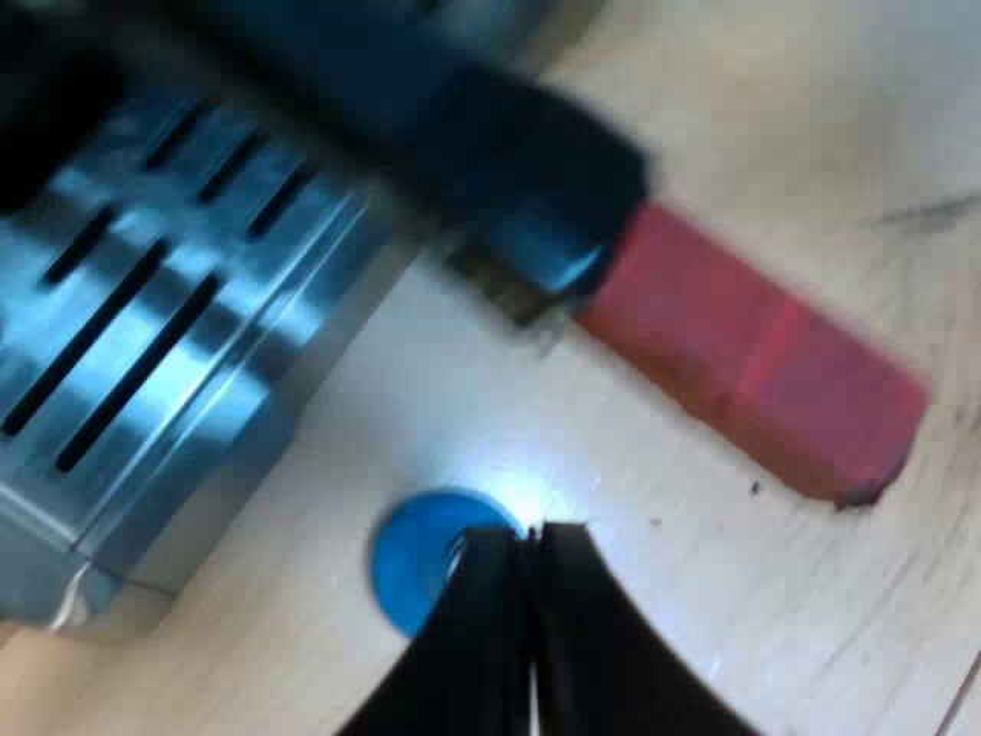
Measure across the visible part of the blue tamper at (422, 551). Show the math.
Physical span ≈ 4.5 cm
Endpoints: (376, 599), (478, 493)
Apparent span = sqrt((478 - 376)^2 + (599 - 493)^2) = 147 px
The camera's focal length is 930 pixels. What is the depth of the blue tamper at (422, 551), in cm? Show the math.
Depth = focal length * physical span / apparent span = 930 * 4.5 / 147 = 28.5 cm
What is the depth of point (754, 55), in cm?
35.6
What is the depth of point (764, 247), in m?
0.343
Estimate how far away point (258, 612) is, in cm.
28.6
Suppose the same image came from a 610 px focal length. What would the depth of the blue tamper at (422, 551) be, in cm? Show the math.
Depth = focal length * physical span / apparent span = 610 * 4.5 / 147 = 18.7 cm
